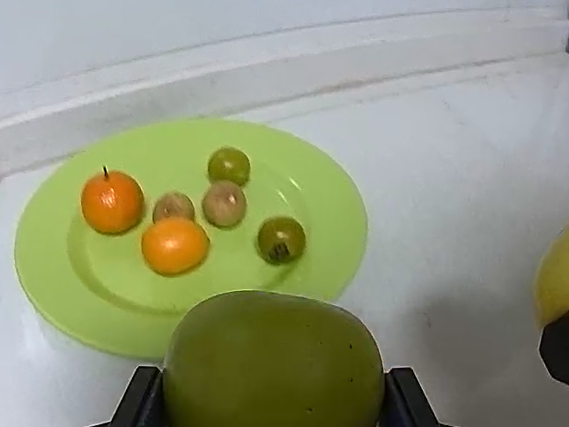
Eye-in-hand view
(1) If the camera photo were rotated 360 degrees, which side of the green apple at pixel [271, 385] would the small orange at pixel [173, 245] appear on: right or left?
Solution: left
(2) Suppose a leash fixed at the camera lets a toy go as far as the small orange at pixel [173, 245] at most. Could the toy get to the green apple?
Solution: yes
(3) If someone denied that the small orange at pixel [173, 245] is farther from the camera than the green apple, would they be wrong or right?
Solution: wrong
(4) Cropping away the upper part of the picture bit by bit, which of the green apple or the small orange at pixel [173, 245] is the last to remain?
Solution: the green apple
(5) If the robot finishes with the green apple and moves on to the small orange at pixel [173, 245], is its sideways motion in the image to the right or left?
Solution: left
